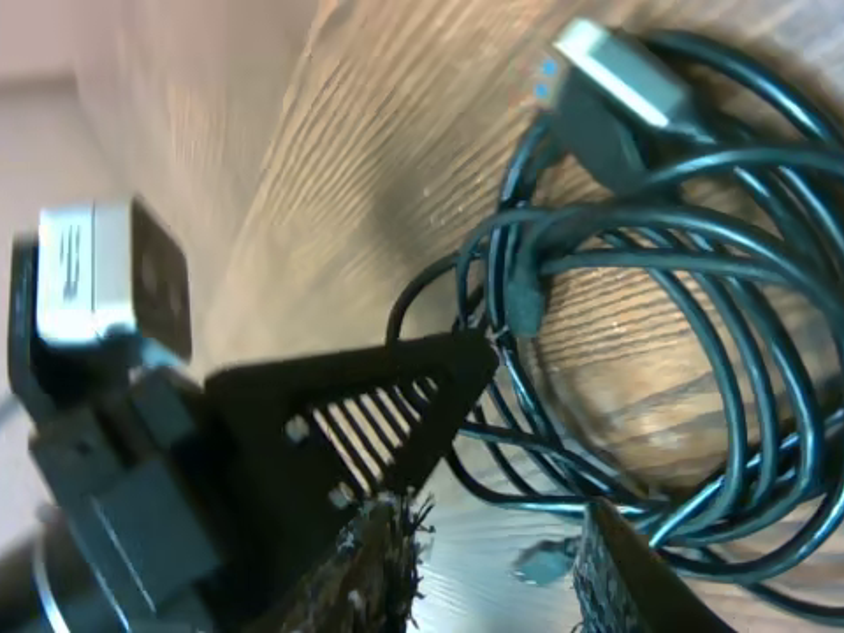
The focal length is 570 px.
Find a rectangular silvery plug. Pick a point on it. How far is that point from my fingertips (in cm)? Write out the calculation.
Where the fingertips would meet: at (501, 523), depth ≈ 9.5 cm
Rectangular silvery plug: at (612, 80), depth ≈ 11.2 cm
Forward = object depth - fingertip depth = 11.2 - 9.5 = 1.7 cm
Right of the fingertips ≈ 2.2 cm
Down from the fingertips ≈ -8.1 cm
Total distance = √(forward² + right² + down²) = √(1.7² + 2.2² + (-8.1)²) = 8.6 cm
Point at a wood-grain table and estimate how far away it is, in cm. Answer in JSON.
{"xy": [387, 141], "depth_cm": 21.9}
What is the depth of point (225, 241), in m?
0.472
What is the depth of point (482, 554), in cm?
31.0
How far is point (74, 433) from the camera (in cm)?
11.3
